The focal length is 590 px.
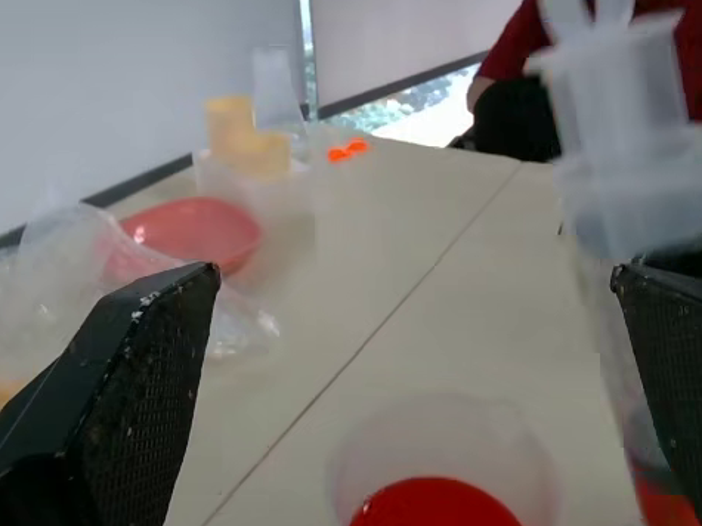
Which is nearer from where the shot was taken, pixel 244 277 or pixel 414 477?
pixel 414 477

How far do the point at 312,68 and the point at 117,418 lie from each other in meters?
1.083

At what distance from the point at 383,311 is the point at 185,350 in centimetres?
41.3

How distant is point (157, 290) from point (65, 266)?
427 mm

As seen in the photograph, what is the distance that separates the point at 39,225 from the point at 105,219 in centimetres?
6.2

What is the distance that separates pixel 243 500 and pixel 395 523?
0.120 meters

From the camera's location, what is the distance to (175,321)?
80mm

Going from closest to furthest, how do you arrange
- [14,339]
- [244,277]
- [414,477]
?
[414,477], [14,339], [244,277]

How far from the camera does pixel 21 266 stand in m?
0.468

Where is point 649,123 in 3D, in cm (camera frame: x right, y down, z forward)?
(6.5, -3.0, 12.4)

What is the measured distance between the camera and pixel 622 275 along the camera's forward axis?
101mm

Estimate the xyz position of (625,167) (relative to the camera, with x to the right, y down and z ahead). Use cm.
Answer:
(6.0, -2.1, 12.6)

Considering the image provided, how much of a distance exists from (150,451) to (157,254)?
1.275 feet

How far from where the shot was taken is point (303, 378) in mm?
428

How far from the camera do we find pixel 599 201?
129 mm

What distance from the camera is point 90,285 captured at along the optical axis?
0.451m

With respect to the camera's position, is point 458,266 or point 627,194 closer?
point 627,194

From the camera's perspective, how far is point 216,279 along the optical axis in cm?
10.2

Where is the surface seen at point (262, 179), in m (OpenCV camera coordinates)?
(-0.088, -0.083, 0.583)

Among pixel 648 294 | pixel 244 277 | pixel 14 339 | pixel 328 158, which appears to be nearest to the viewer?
pixel 648 294

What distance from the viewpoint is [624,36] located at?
0.121 metres

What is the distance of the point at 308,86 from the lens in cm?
108.6

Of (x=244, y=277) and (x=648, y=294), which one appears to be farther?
(x=244, y=277)
